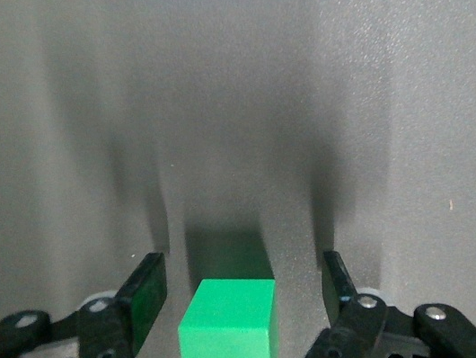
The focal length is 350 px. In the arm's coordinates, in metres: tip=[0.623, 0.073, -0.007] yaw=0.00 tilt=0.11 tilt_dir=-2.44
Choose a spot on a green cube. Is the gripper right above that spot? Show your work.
Green cube: at (227, 324)
Where the gripper would land: (244, 281)
Offset right in the picture ≈ -0.001 m
Offset up in the picture ≈ 0.002 m
Picture right, in the arm's axes = (cos(yaw), sin(yaw)) = (cos(0.00), sin(0.00)) = (1.000, 0.000)
Picture up, in the arm's axes = (-sin(yaw), cos(yaw)) = (0.000, 1.000)
Move = offset right × picture right + offset up × picture up = -0.001 × (1.000, 0.000) + 0.002 × (0.000, 1.000) = (-0.001, 0.002) m
New position = tip + move = (0.623, 0.073) + (-0.001, 0.002) = (0.622, 0.075) m
Distance to move = √((-0.001)² + 0.002²) = 0.002 m
Lined up (within 0.02 m)? 0.002 < 0.02, so yes
